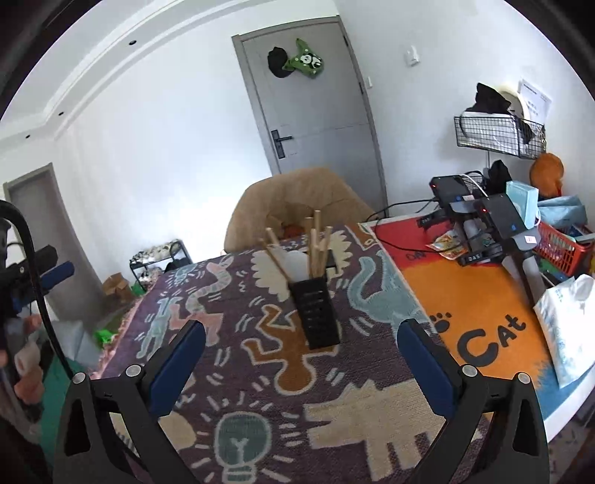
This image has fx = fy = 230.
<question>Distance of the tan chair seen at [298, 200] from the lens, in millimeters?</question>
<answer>808</answer>
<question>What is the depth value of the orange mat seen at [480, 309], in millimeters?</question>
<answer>279</answer>
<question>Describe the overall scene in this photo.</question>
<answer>A table covered with a dark, animal-patterned cloth holds a black container of wooden sticks, with a tan chair behind it. To the right are a colourful mat, black robotic equipment, a red basket and other clutter. White walls and grey doors are in the background, and a gripper's two jaws show at the bottom.</answer>
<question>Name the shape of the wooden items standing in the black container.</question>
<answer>Long, thin sticks</answer>
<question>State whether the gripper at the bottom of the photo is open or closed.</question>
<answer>Open</answer>
